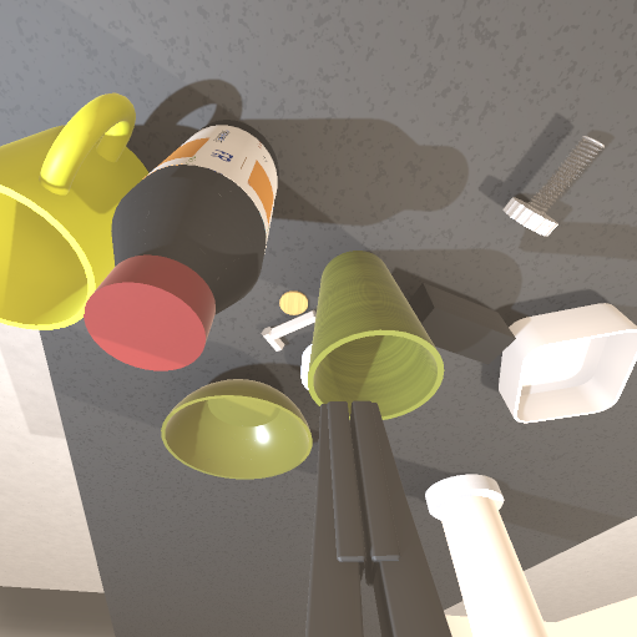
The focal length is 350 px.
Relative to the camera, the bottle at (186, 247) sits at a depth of 10 cm.
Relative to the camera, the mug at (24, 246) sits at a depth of 18 cm.
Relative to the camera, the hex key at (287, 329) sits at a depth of 26 cm.
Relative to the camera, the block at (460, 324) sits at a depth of 23 cm.
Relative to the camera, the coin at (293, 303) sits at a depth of 25 cm.
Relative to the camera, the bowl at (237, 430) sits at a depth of 34 cm.
